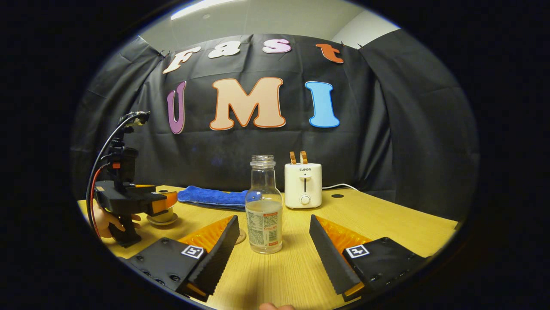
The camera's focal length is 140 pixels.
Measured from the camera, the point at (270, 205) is 20.7 centimetres away.
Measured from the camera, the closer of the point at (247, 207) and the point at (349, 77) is the point at (247, 207).
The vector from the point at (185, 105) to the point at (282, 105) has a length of 56.7 centimetres.
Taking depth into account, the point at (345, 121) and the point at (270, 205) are 71.8 centimetres apart.
